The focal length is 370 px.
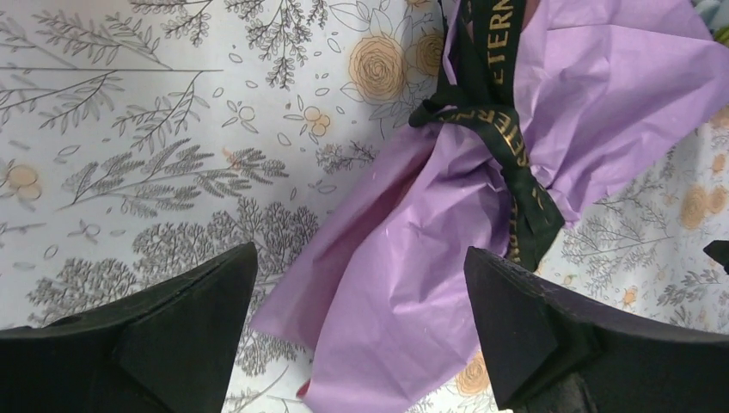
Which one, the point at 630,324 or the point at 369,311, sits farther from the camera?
the point at 369,311

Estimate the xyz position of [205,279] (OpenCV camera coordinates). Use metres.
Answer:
(-0.046, 0.019, 0.104)

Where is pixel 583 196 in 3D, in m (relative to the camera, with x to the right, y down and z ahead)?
(0.138, -0.009, 0.232)

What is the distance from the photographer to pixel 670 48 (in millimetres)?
241

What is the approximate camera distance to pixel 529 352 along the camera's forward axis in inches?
3.65

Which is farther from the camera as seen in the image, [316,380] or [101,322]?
[316,380]

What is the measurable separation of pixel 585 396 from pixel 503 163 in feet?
0.439

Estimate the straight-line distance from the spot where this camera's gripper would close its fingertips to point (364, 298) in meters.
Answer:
0.045

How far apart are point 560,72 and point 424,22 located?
9.0 centimetres

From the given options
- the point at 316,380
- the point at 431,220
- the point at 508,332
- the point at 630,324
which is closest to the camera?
the point at 630,324

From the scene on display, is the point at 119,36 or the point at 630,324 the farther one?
the point at 119,36

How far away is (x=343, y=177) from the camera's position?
0.749 feet

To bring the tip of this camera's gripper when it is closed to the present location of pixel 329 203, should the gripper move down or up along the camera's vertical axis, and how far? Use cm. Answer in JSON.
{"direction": "up", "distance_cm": 2.3}

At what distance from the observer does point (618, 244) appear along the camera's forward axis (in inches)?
13.21

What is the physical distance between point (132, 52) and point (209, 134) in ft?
0.168

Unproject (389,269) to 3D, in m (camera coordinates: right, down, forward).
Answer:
(0.012, 0.032, 0.200)

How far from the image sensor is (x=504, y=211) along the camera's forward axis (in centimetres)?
21.4

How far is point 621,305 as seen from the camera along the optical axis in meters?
0.350

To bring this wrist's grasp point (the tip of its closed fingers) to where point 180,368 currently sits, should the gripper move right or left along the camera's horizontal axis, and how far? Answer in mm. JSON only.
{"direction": "left", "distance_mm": 43}

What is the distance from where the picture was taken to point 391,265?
7.94 inches

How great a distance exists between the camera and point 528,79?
0.660ft

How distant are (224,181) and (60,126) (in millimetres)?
77

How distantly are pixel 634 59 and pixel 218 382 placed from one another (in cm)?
29.8

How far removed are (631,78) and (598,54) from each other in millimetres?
33

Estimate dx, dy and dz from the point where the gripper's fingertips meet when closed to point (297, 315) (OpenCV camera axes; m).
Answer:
(-0.031, 0.033, 0.031)

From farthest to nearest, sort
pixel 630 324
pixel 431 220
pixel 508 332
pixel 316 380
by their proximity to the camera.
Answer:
pixel 431 220
pixel 316 380
pixel 508 332
pixel 630 324

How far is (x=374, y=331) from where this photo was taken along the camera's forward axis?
19.5 cm
